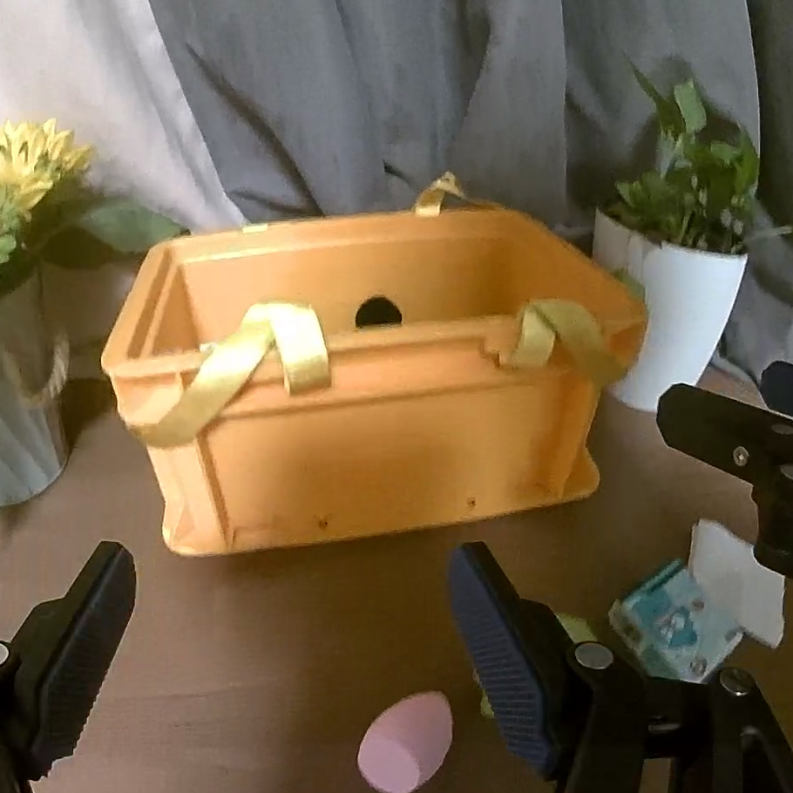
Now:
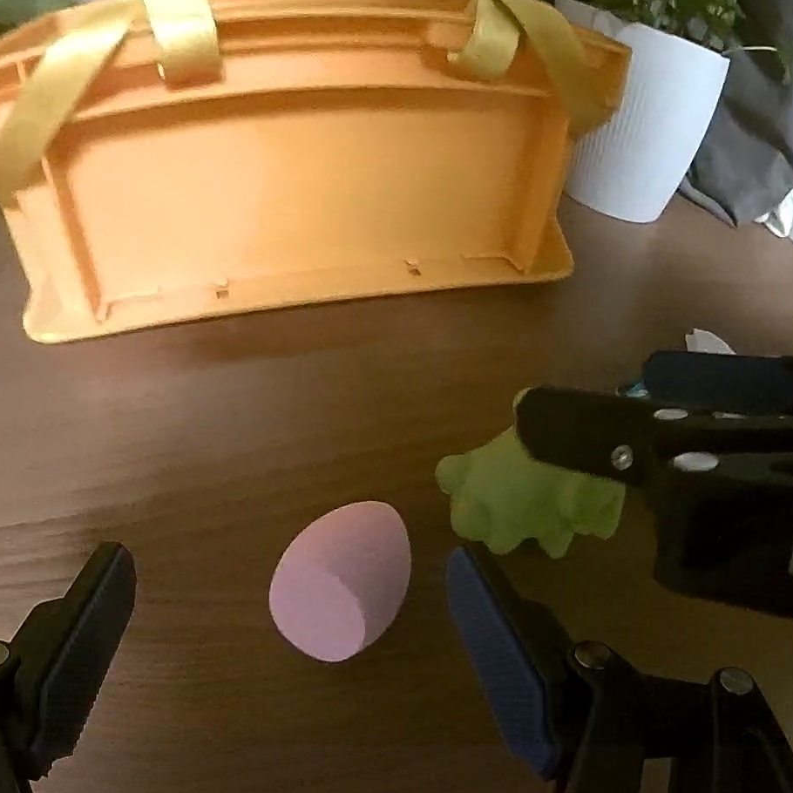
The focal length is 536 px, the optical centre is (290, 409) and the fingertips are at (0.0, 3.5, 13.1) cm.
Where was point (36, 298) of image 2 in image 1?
[173, 516]
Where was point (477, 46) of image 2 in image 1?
[523, 351]
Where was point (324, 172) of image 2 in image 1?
[404, 443]
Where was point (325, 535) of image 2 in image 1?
[397, 714]
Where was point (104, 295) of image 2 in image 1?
[231, 523]
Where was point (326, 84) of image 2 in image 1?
[407, 389]
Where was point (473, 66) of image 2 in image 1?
[520, 364]
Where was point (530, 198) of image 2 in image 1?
[562, 442]
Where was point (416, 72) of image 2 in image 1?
[476, 369]
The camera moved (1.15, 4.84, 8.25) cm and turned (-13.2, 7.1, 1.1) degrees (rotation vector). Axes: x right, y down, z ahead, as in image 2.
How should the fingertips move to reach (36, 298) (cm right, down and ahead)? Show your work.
Same point in image 1: (173, 516)
Lens distortion: too large to triangulate
Depth by eye ≈ 22.6 cm
Right of the camera ≈ -11.9 cm
Down from the camera ≈ -5.2 cm
From the fingertips = (right, down, depth) - fingertips = (-11.9, -5.2, 22.6) - (0.0, 3.5, 13.1) = (-11.9, -8.7, 9.5) cm
Between the fingers? no
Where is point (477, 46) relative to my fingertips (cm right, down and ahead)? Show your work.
Same point in image 1: (523, 351)
Lens distortion: too large to triangulate
Depth by eye ≈ 15.2 cm
Right of the camera ≈ 6.7 cm
Down from the camera ≈ -13.1 cm
From the fingertips = (right, down, depth) - fingertips = (6.7, -13.1, 15.2) - (0.0, 3.5, 13.1) = (6.7, -16.6, 2.1) cm
Between the fingers? no
